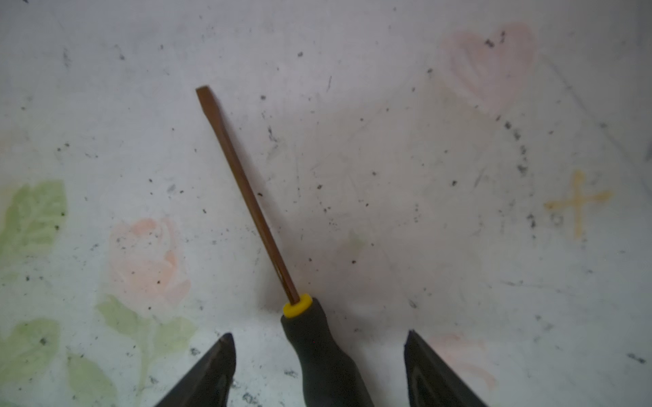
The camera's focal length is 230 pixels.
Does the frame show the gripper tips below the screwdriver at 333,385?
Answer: no
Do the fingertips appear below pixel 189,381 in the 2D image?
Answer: no
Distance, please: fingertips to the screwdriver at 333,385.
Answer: 1.8 cm
